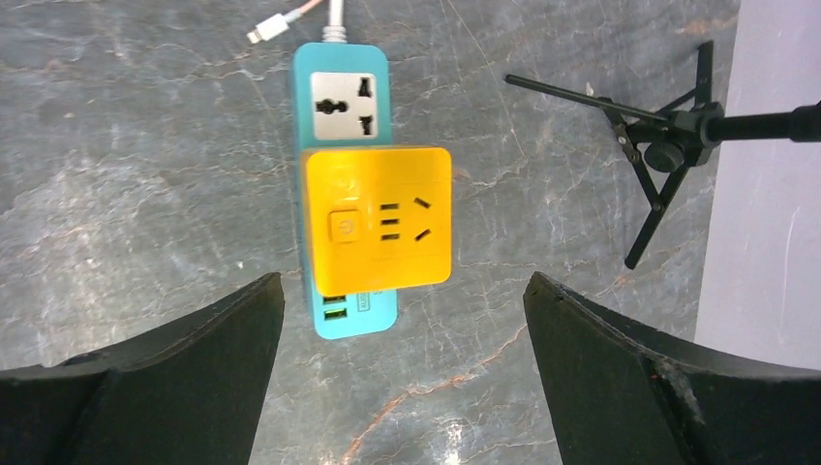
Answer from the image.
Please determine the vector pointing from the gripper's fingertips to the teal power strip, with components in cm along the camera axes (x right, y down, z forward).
(-2.7, 2.9, 9.0)
